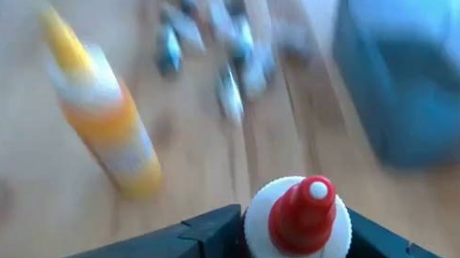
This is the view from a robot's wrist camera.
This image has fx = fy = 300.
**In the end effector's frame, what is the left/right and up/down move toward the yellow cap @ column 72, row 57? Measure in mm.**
94mm left / 54mm up

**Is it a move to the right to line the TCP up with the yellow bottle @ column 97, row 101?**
No

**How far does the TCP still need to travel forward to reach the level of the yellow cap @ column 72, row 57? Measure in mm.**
About 44mm

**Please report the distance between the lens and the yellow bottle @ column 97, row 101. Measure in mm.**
About 144mm

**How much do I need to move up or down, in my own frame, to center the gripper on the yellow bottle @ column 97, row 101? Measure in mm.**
34mm up

